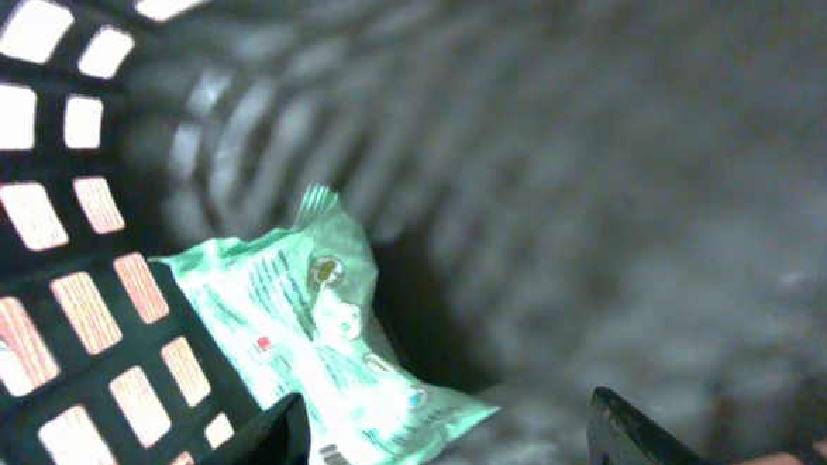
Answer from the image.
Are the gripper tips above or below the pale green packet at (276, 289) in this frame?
Below
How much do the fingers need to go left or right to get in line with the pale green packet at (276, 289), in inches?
Left: 2.2 inches
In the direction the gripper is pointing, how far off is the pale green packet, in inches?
2.3 inches
